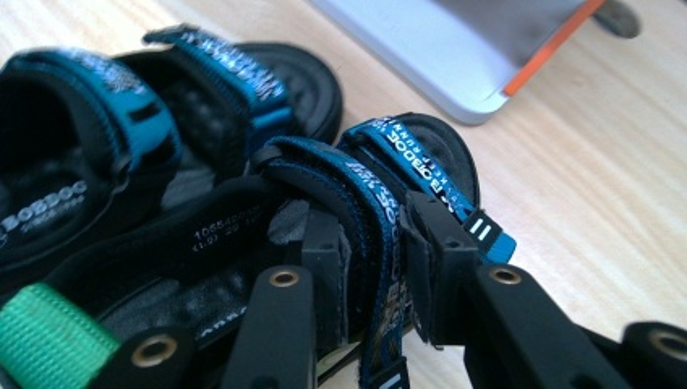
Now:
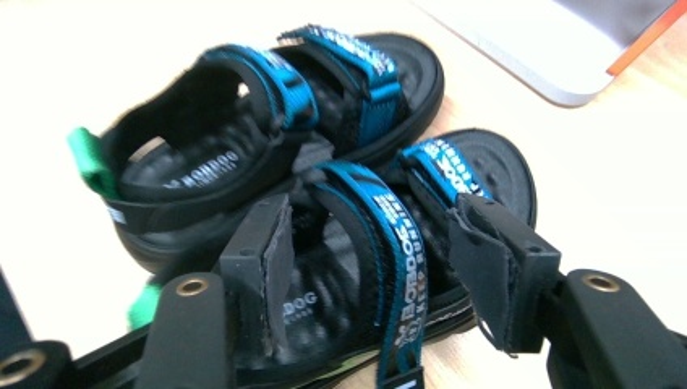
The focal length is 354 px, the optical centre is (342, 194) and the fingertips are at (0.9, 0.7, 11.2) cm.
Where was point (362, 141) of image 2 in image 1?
[248, 169]
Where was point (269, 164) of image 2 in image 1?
[113, 214]
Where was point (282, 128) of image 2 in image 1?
[127, 172]
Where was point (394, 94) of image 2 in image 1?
[282, 121]
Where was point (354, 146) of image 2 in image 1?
[238, 175]
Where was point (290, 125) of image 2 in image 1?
[137, 168]
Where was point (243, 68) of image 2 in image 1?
[68, 90]
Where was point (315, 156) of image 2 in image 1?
[192, 185]
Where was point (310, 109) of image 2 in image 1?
[168, 144]
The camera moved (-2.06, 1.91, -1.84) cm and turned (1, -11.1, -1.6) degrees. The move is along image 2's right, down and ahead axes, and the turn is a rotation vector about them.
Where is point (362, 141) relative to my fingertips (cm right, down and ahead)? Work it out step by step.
Same point in image 1: (248, 169)
Lens distortion: small
Without the rotation = (248, 169) rotated by (-1, 11.1, 1.6) degrees = (319, 174)
Disparity in x = 319 - 362 = -43 px
Pixels from centre = 319 - 342 = -23 px
Depth = (focal length * move right - pixels from centre * move ahead) / disparity = (354 * (-2.06) - (-23) * (-1.84)) / (-43) = (-729.24 - 42.32) / (-43) = -771.56 / (-43) = 17.9 cm
Right of the camera = (x - centre x) * depth / focal length = (362 - 342) * 17.9 / 354 = 1.0 cm
Down from the camera = (y - centre y) * depth / focal length = (141 - 194) * 17.9 / 354 = -2.7 cm
Offset = (right, down, depth) - fingertips = (1.0, -2.7, 17.9) - (0.9, 0.7, 11.2) = (0.1, -3.4, 6.7) cm
Between the fingers? no
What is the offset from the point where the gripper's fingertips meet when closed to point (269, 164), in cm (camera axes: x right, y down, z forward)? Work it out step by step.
Same point in image 1: (113, 214)
Lens distortion: small
Without the rotation = (113, 214) rotated by (-1, 11.1, 1.6) degrees = (200, 213)
Disparity in x = 200 - 269 = -69 px
Pixels from centre = 200 - 342 = -142 px
Depth = (focal length * move right - pixels from centre * move ahead) / disparity = (354 * (-2.06) - (-142) * (-1.84)) / (-69) = (-729.24 - 261.28) / (-69) = -990.52 / (-69) = 14.4 cm
Right of the camera = (x - centre x) * depth / focal length = (269 - 342) * 14.4 / 354 = -3.0 cm
Down from the camera = (y - centre y) * depth / focal length = (164 - 194) * 14.4 / 354 = -1.2 cm
Offset = (right, down, depth) - fingertips = (-3.0, -1.2, 14.4) - (0.9, 0.7, 11.2) = (-3.9, -1.9, 3.2) cm
Between the fingers? no
